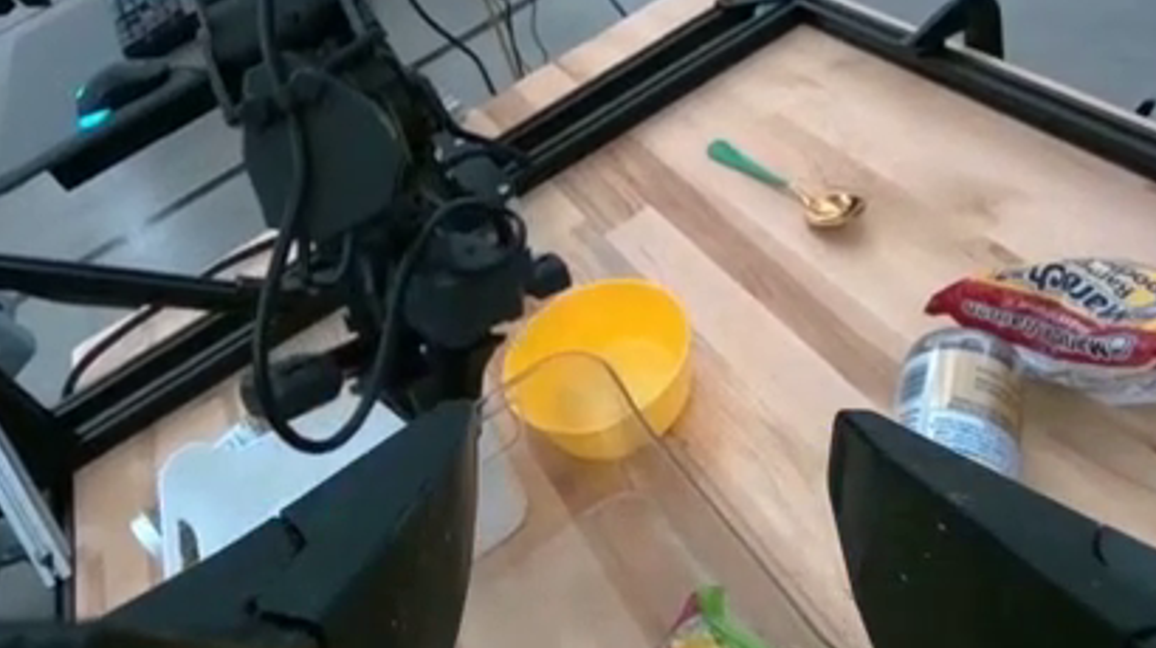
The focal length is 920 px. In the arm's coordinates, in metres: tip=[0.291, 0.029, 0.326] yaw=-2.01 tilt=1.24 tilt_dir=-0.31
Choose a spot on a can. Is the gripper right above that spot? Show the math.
Can: at (962, 373)
Spot straight below the gripper: below the image
Offset right in the image ≈ 0.080 m
Offset up in the image ≈ 0.236 m
Image right, in the arm's axes = (cos(yaw), sin(yaw)) = (cos(-2.01), sin(-2.01)) = (-0.425, -0.905)
Image up, in the arm's axes = (-sin(yaw), cos(yaw)) = (0.905, -0.425)
Move = offset right × image right + offset up × image up = 0.080 × (-0.425, -0.905) + 0.236 × (0.905, -0.425) = (0.180, -0.173) m
Goal = tip + move = (0.291, 0.029) + (0.180, -0.173) = (0.471, -0.144) m
Length of the move = √(0.180² + (-0.173)²) = 0.250 m
Lined up (within 0.02 m)? 0.250 ≥ 0.02, so no
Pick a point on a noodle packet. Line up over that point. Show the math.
Noodle packet: at (1140, 336)
Spot straight below the gripper: below the image
Offset right in the image ≈ 0.152 m
Offset up in the image ≈ 0.216 m
Image right, in the arm's axes = (cos(yaw), sin(yaw)) = (cos(-2.01), sin(-2.01)) = (-0.425, -0.905)
Image up, in the arm's axes = (-sin(yaw), cos(yaw)) = (0.905, -0.425)
Move = offset right × image right + offset up × image up = 0.152 × (-0.425, -0.905) + 0.216 × (0.905, -0.425) = (0.131, -0.229) m
Goal = tip + move = (0.291, 0.029) + (0.131, -0.229) = (0.422, -0.200) m
Length of the move = √(0.131² + (-0.229)²) = 0.264 m
Lined up to begin with (within 0.02 m)? 0.264 ≥ 0.02, so no
